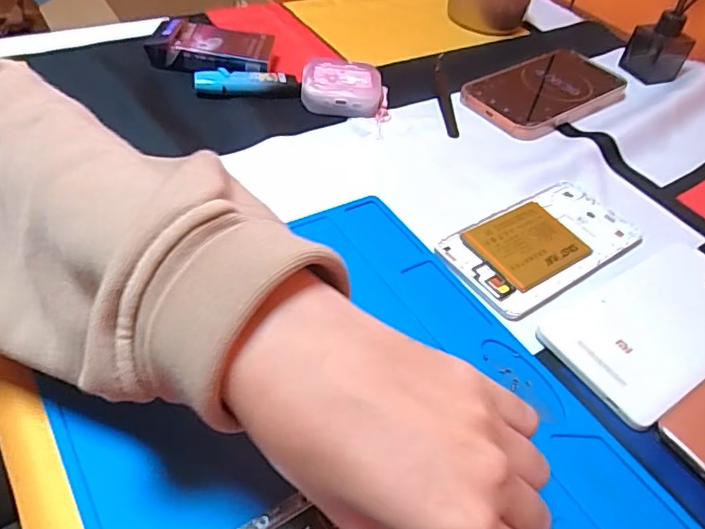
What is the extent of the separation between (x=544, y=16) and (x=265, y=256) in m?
0.625

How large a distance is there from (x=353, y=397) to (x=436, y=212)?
0.786 ft

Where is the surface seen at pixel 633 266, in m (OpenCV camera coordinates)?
(0.183, 0.001, 0.370)

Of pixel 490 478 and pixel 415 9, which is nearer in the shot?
pixel 490 478

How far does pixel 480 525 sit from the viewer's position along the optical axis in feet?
0.543

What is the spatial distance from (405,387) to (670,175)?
38.9 cm

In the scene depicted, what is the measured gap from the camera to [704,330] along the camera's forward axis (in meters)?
0.332

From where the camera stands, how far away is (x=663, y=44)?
1.866 feet

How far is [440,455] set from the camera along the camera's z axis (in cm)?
17.1

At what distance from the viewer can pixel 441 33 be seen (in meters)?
0.611

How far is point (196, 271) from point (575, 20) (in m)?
0.656

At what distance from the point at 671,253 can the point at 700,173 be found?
136mm

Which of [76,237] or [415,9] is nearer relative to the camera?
[76,237]

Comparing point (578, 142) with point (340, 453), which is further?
point (578, 142)

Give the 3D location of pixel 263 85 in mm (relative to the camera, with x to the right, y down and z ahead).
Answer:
(-74, -148, 470)

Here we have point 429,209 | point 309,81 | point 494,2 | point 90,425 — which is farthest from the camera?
point 494,2

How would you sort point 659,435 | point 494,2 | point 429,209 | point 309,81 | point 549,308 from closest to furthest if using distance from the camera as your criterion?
point 659,435
point 549,308
point 429,209
point 309,81
point 494,2

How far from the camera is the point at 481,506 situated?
16.8 centimetres

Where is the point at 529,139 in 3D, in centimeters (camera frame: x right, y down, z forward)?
(14.9, -10.6, 47.8)

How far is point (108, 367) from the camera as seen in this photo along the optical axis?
0.179 metres

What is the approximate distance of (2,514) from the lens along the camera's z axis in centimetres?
51.2

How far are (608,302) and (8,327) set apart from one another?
12.31 inches

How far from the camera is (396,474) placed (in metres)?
0.167
